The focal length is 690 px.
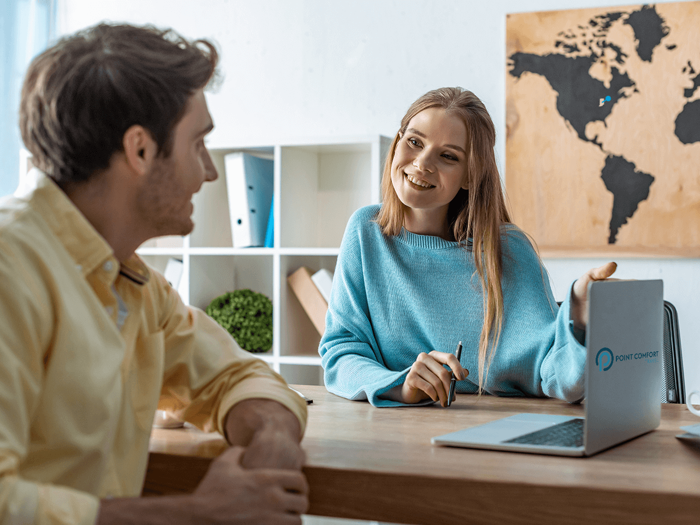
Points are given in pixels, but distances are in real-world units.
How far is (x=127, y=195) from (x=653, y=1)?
7.63 ft

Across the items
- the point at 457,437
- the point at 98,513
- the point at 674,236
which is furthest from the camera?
the point at 674,236

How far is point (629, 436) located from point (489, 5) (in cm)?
210

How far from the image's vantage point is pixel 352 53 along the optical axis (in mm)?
2862

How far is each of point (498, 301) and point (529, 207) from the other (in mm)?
1146

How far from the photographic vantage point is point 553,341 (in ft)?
4.97

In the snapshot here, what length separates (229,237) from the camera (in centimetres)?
300

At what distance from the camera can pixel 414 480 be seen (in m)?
0.84

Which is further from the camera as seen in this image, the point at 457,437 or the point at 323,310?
the point at 323,310

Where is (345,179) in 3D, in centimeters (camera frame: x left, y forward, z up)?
(2, 289, 35)

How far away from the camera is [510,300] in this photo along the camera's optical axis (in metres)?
1.61

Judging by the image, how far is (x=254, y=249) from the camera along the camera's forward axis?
8.86 feet

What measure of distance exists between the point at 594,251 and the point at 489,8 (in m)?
1.02

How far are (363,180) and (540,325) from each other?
4.74ft

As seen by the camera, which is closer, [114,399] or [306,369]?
[114,399]

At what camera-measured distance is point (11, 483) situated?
0.63 meters

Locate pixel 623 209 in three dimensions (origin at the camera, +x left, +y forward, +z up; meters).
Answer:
(-1.00, 2.55, 0.19)

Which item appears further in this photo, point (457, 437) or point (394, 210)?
point (394, 210)

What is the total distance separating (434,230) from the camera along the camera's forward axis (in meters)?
1.73

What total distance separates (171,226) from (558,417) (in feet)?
2.35

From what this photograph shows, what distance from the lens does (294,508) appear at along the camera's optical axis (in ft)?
2.63

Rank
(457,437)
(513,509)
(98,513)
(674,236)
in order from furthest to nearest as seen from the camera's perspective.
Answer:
(674,236) → (457,437) → (513,509) → (98,513)

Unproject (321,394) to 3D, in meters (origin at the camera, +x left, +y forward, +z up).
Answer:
(0.06, 1.46, -0.28)
